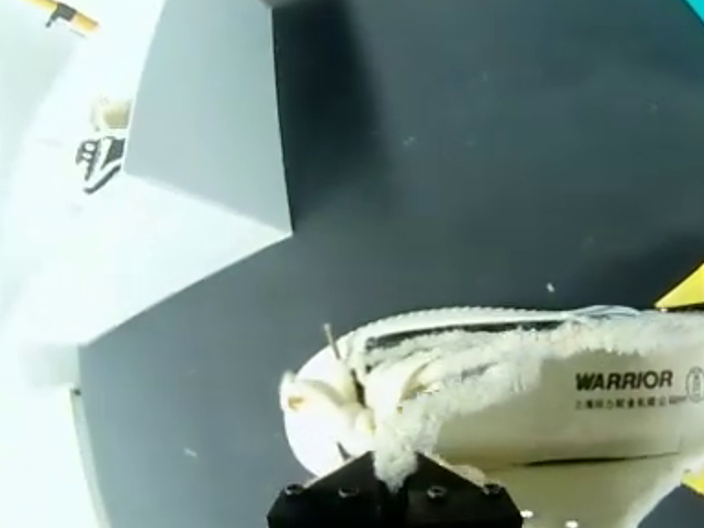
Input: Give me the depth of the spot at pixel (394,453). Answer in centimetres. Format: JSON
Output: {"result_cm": 9.3}
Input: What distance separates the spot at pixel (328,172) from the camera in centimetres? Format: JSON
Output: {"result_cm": 28.4}
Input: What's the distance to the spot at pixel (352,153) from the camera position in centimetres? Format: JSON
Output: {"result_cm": 27.7}
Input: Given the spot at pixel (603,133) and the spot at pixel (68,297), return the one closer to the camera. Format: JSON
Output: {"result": "spot at pixel (603,133)"}
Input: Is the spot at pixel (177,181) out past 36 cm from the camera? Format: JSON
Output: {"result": false}
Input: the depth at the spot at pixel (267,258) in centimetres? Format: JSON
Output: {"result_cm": 29.5}
